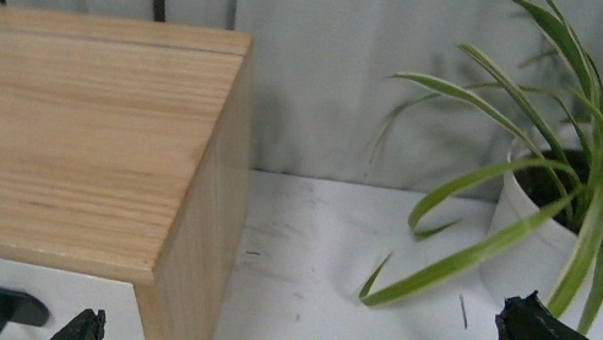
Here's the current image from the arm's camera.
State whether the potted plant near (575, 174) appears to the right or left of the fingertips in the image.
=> right
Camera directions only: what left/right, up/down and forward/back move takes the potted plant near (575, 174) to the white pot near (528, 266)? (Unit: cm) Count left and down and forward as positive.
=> 4.3, 7.5, -0.7
